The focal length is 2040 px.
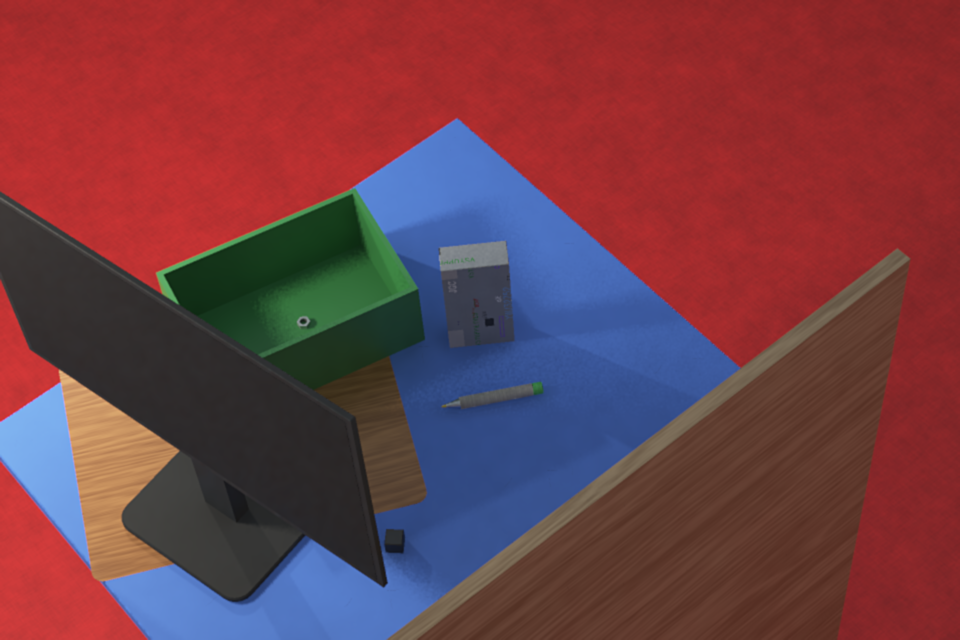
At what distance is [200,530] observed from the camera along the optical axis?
266.6 cm

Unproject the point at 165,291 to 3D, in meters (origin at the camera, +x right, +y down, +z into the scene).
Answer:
(-0.425, -0.039, 2.761)

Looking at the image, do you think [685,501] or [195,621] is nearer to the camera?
[685,501]

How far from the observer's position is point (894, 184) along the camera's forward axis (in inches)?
156.14

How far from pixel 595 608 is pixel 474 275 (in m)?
0.548

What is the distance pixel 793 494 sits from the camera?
2532 mm

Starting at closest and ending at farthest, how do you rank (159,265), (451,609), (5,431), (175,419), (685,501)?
(451,609) → (685,501) → (175,419) → (5,431) → (159,265)

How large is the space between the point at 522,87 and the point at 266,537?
1.728 meters

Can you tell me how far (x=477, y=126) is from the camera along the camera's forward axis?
4.111 m

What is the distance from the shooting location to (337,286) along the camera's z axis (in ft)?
9.487

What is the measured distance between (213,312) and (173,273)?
0.382ft

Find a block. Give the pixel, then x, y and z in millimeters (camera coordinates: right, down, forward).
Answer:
[394,541], at (-110, 285, 2625)

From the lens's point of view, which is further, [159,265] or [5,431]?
[159,265]

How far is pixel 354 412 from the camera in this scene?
277.0 centimetres

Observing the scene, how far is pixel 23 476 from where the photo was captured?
2.741 meters

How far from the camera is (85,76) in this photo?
425.0 cm

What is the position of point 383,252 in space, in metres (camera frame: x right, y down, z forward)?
(-0.133, -0.093, 2.810)

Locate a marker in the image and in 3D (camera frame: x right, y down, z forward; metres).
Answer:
(496, 396), at (0.022, 0.103, 2.755)

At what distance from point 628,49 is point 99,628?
1611mm
